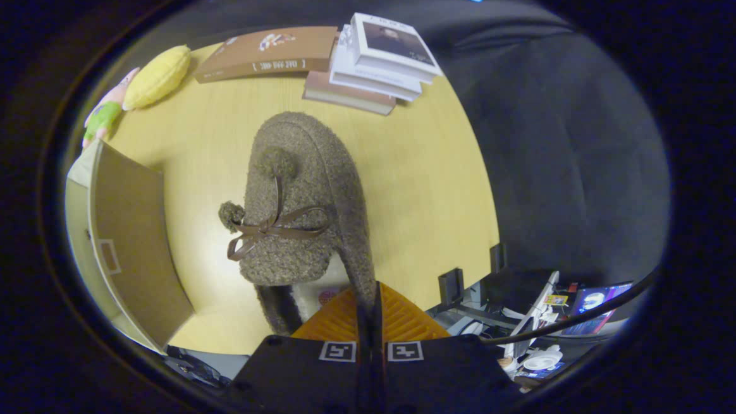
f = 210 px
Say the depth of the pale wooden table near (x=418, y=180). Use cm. 35.9 centimetres
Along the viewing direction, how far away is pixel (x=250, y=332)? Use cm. 22.0 centimetres
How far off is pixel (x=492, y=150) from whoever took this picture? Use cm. 81.3 centimetres
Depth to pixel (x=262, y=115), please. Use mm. 278 millimetres
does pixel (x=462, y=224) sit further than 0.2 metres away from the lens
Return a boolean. true
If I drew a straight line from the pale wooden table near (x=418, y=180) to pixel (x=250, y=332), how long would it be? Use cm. 40.8 centimetres
